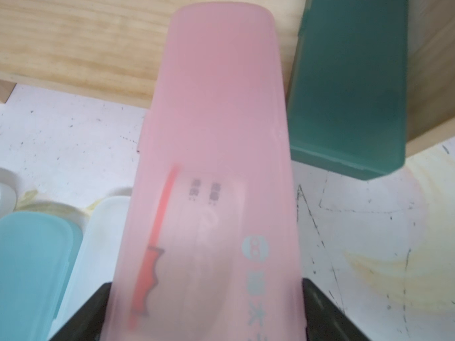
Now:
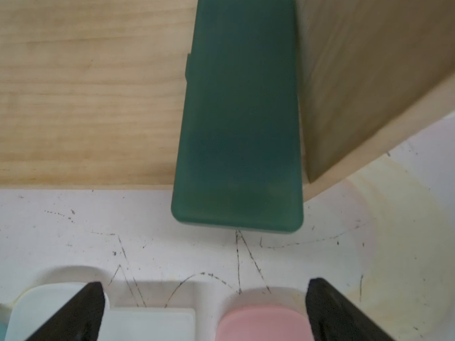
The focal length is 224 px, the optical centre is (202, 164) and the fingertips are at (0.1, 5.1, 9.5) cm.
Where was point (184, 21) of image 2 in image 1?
out of view
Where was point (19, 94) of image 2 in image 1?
[130, 19]
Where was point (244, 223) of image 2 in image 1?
[346, 158]
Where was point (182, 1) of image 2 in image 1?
out of view
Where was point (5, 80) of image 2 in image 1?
[117, 4]
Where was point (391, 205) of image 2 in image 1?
[445, 196]
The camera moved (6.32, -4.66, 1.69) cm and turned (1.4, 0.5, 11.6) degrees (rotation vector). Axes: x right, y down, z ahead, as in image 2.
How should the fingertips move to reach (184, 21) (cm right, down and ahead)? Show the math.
Match in image 1: out of view, so can't triangulate
Estimated depth ≈ 19.3 cm
Right of the camera ≈ -1.5 cm
Down from the camera ≈ -11.5 cm
From the fingertips = (right, down, depth) − fingertips = (-1.5, -11.5, 19.3) − (0.1, 5.1, 9.5) = (-1.6, -16.6, 9.8) cm
Between the fingers? no
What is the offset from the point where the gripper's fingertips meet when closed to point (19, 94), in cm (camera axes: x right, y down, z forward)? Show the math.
Match in image 1: (130, 19)
Lens distortion: small
Corrected for the turn = (130, 19) rotated by (-1.4, -0.5, -11.6) degrees = (102, 43)
Shift in x = 102 − 19 = 83 px
Pixels from centre = 102 − 202 = -100 px
Depth = (focal length × move right − pixels from centre × move ahead) ÷ shift = (224 × 6.32 − (-100) × 1.69) ÷ 83 = (1415.68 − (-169)) ÷ 83 = 1584.68 ÷ 83 = 19.1 cm
Right of the camera ≈ -15.7 cm
Down from the camera ≈ -5.6 cm
From the fingertips = (right, down, depth) − fingertips = (-15.7, -5.6, 19.1) − (0.1, 5.1, 9.5) = (-15.8, -10.7, 9.6) cm
Between the fingers? no
